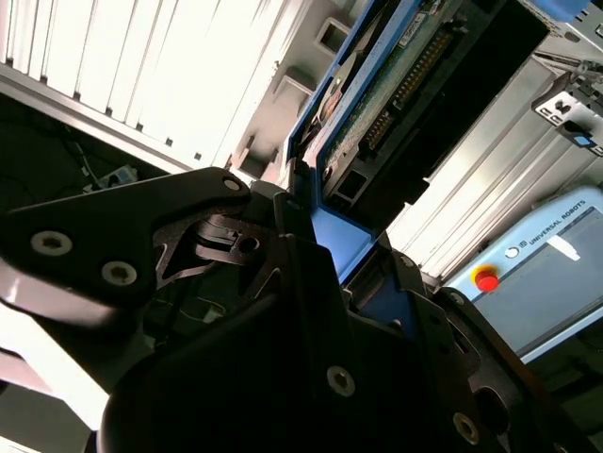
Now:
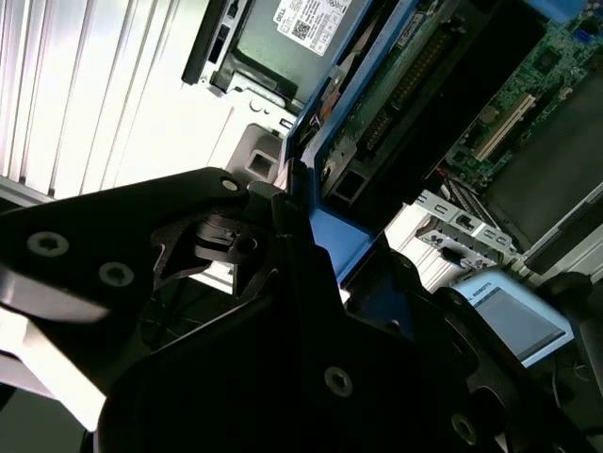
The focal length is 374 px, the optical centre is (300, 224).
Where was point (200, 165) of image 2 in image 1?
[253, 56]
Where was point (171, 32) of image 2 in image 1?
out of view
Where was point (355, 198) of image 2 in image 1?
moved
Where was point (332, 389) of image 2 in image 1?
on the gripper
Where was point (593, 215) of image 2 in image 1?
out of view
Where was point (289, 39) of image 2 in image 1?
out of view
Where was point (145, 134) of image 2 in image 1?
[191, 15]
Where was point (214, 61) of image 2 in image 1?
out of view
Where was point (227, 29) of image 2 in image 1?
out of view
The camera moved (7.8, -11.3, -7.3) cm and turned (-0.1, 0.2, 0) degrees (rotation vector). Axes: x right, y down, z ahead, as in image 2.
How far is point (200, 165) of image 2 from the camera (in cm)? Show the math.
Match in image 1: (253, 56)
Lens distortion: small
Corrected for the turn = (253, 56) rotated by (0.1, -0.2, 0) degrees = (252, 55)
Disparity in y = 55 - 165 = -110 px
Pixels from centre = 55 - 224 = -169 px
Depth = (focal length * move down - pixels from centre * move ahead) / disparity = (374 * (-11.3) - (-169) * (-7.3)) / (-110) = (-4226.2 - 1233.7) / (-110) = -5459.9 / (-110) = 49.6 cm
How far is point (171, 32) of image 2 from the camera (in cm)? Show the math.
Match in image 1: out of view, so can't triangulate
Depth ~ 41.0 cm
